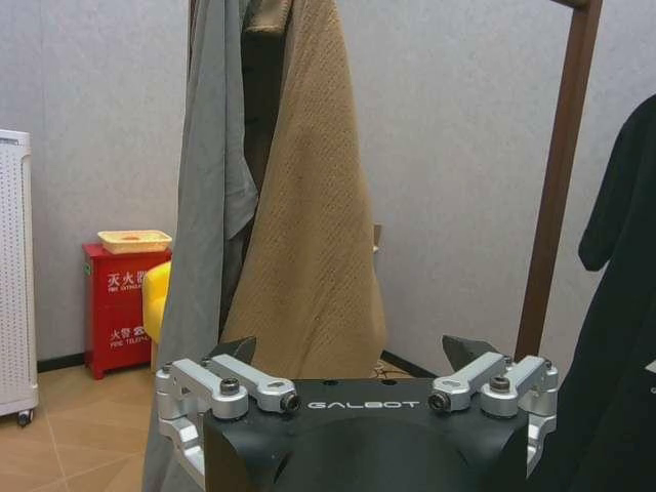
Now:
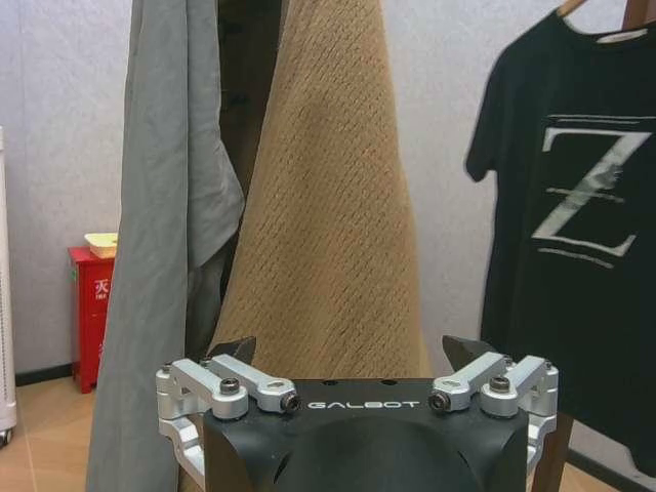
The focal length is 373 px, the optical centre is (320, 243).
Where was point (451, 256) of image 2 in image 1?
[439, 253]
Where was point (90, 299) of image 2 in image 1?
[103, 292]
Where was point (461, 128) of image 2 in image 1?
[447, 133]
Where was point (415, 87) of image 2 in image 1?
[405, 95]
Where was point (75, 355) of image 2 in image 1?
[88, 344]
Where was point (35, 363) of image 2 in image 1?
[52, 351]
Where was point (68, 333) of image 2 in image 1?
[81, 324]
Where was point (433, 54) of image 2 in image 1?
[421, 64]
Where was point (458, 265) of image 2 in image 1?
[445, 261]
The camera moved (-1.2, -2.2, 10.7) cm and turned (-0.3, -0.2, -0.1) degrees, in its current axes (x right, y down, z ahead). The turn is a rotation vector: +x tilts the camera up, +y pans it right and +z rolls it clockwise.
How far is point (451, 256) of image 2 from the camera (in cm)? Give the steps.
In image 1: (439, 253)
Lens distortion: small
With the camera's turn undone = (439, 253) rotated by (0.3, 0.2, 0.1) degrees = (440, 251)
Shift in x = 440 - 451 = -11 px
Pixels from centre = 440 - 320 = 120 px
Depth = (focal length * move right - pixels from centre * move ahead) / shift = (373 * (-1.2) - 120 * 10.7) / (-11) = (-447.6 - 1284) / (-11) = -1731.6 / (-11) = 157.4 cm
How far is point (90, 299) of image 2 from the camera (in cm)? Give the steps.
In image 1: (103, 292)
Lens distortion: small
With the camera's turn undone = (103, 292) rotated by (0.3, 0.2, 0.1) degrees = (105, 290)
Shift in x = 105 - 90 = 15 px
Pixels from centre = 105 - 320 = -215 px
Depth = (focal length * move right - pixels from centre * move ahead) / shift = (373 * (-1.2) - (-215) * 10.7) / 15 = (-447.6 - (-2300.5)) / 15 = 1852.9 / 15 = 123.5 cm
